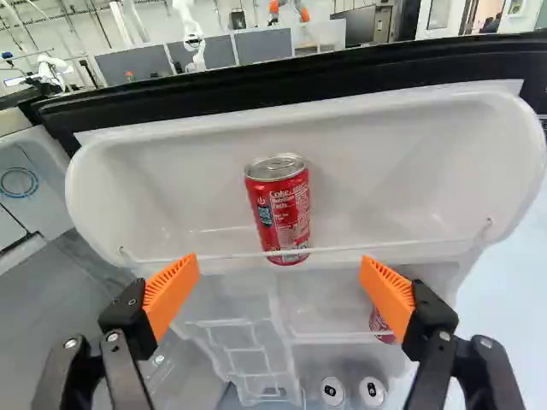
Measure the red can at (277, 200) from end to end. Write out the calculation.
True span ≈ 8.7 cm
Edges: (275, 156), (280, 250)
Span in the image = √((280 - 275)² + (250 - 156)²) = 94 px
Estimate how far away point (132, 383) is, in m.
0.082
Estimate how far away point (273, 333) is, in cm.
31.0
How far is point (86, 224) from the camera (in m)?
0.177
